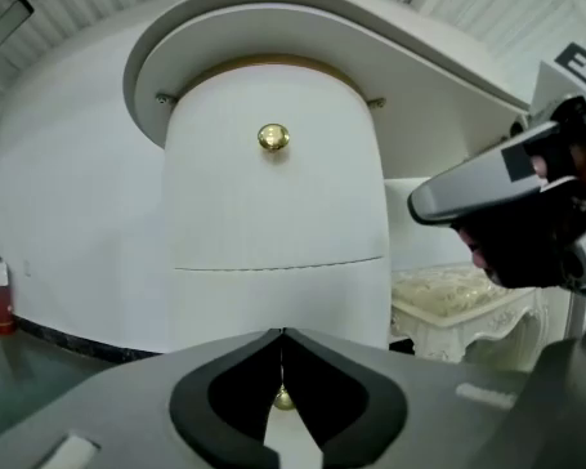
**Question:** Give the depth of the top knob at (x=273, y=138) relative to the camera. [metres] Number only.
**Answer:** 0.154

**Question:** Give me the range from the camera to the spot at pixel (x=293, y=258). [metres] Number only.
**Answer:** 0.165

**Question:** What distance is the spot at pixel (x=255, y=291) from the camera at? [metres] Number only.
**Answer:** 0.157

